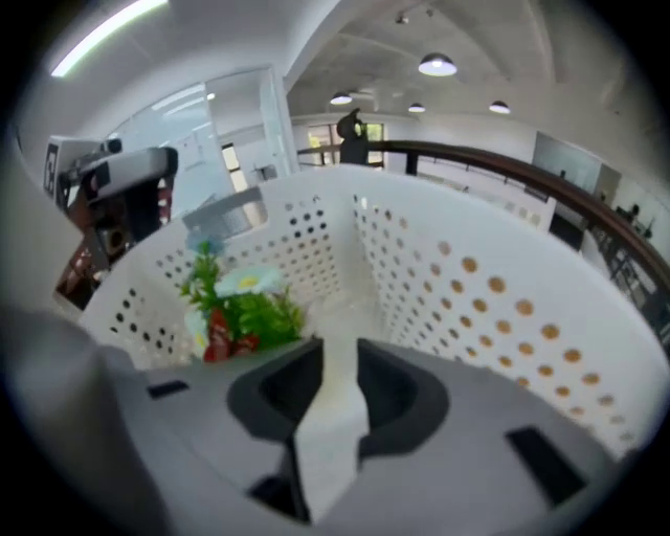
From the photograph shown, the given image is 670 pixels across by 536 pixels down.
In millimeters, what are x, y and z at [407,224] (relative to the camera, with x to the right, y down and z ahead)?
(45, -26, 97)

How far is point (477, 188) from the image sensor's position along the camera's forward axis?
3.996 m

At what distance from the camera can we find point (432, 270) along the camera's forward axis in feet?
0.295

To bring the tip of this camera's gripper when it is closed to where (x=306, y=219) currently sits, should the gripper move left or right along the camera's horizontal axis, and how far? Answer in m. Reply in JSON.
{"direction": "left", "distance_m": 0.029}

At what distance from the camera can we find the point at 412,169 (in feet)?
2.501

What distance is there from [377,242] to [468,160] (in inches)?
29.07

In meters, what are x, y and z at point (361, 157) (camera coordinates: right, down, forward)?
(0.118, -0.568, 0.742)

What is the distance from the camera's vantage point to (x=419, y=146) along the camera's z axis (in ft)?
2.141

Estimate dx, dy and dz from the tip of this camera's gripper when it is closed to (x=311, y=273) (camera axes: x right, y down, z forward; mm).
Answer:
(-29, -40, 91)

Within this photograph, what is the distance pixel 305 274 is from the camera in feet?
0.627

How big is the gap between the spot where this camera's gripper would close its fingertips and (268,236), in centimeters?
11.3

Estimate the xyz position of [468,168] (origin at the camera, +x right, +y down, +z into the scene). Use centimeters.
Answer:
(459.9, -341.9, 413.5)

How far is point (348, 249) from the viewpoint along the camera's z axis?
197mm

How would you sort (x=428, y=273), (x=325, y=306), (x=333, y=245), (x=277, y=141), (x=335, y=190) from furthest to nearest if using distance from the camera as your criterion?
(x=277, y=141) → (x=325, y=306) → (x=333, y=245) → (x=335, y=190) → (x=428, y=273)

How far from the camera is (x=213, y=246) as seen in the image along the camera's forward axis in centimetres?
12.6

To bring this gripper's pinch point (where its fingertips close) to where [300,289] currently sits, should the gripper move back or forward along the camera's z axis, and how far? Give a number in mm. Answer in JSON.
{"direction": "forward", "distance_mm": 92}

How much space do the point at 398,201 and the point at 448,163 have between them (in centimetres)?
720.1

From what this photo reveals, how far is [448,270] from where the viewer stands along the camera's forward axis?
0.078 meters

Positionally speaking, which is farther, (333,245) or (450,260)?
(333,245)

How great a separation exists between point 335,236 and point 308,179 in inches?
2.75

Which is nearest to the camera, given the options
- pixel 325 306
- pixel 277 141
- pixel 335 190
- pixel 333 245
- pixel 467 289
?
pixel 467 289

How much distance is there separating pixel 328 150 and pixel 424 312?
6.117 ft

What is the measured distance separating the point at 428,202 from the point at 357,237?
11.6 cm

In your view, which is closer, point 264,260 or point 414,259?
point 414,259

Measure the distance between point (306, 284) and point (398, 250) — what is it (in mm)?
126

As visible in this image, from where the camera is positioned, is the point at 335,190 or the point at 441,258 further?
the point at 335,190

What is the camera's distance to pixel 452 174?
469.2cm
